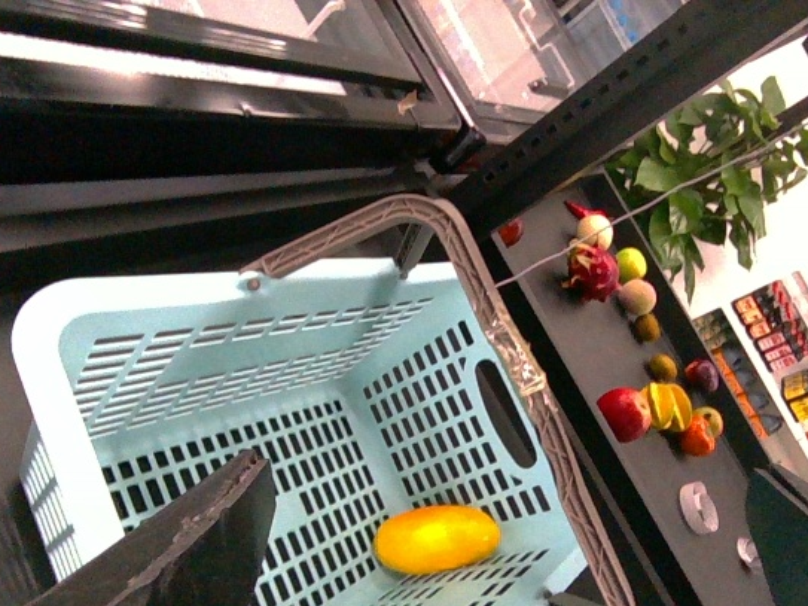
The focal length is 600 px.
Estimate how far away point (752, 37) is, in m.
0.594
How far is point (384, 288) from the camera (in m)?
0.484
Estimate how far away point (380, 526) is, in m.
0.597
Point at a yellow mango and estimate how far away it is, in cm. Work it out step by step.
Location: (436, 541)
Edge pixels: (375, 551), (499, 526)
Size in pixels = sqrt((499 - 375)^2 + (551 - 526)^2) = 126 px
True size: about 12.3 cm
Distance from the camera = focal length * true size / size in pixels = 600 * 12.3 / 126 = 58.6 cm
